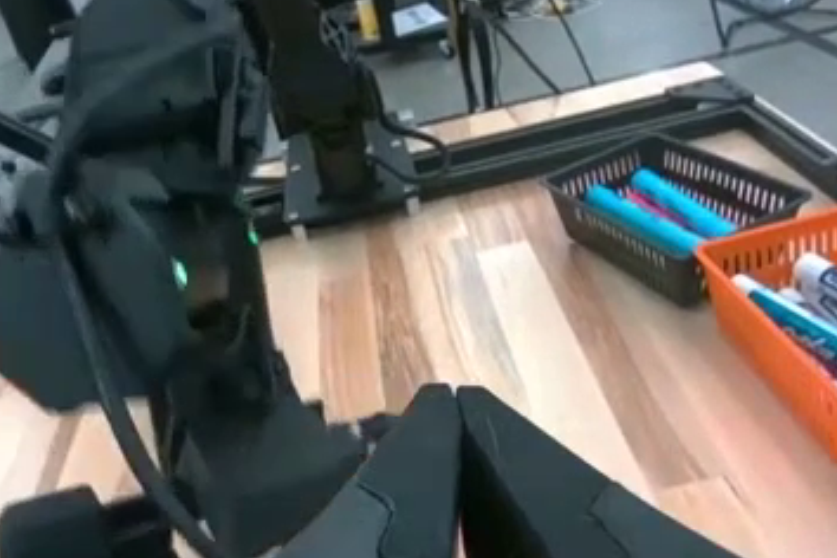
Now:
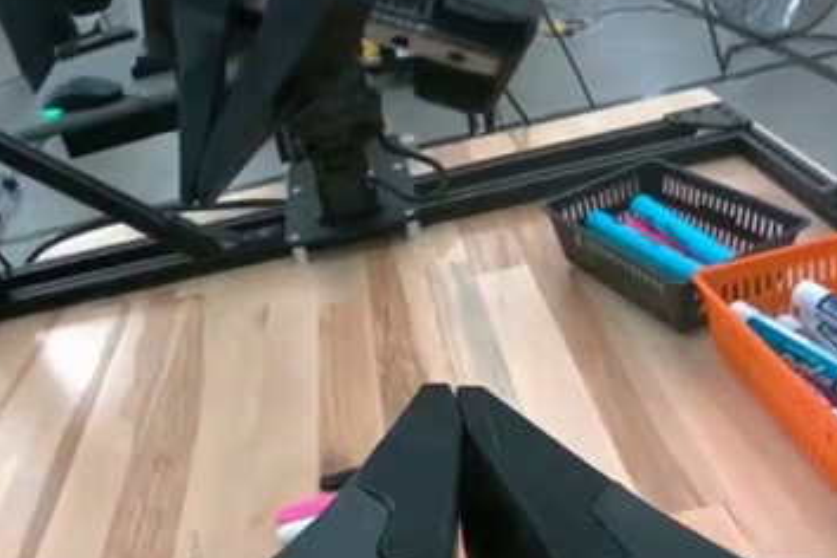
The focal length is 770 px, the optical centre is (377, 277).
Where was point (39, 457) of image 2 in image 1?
[39, 436]
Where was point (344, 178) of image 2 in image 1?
[342, 156]
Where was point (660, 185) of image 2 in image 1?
[661, 160]
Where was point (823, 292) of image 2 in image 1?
[825, 264]
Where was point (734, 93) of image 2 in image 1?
[736, 68]
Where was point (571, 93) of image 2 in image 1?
[571, 70]
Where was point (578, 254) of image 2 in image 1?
[578, 229]
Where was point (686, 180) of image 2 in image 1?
[688, 155]
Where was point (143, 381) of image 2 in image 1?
hidden
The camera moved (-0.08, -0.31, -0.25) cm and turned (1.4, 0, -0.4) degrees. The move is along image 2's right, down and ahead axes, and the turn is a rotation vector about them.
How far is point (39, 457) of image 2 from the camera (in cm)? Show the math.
Match in image 1: (39, 436)
Lens distortion: small
Without the rotation = (39, 436) rotated by (-1.4, 0, 0.4) degrees = (36, 453)
Parallax in y = 453 - 457 = -4 px, too small to triangulate
Depth ≈ 54.3 cm
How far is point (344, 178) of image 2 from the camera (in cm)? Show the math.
Match in image 1: (342, 156)
Lens distortion: small
Without the rotation = (342, 156) rotated by (-1.4, 0, 0.4) degrees = (343, 175)
Parallax in y = 175 - 178 = -3 px, too small to triangulate
Depth ≈ 70.1 cm
